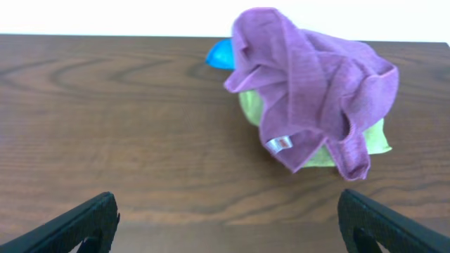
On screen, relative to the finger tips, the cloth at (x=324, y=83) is higher.
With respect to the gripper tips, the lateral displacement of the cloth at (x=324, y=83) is 13 cm to the right.
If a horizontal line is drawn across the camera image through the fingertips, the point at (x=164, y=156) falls above it.
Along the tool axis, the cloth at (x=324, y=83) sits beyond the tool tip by 22 cm.
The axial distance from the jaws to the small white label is 21 cm.
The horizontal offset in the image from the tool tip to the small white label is 8 cm to the right.
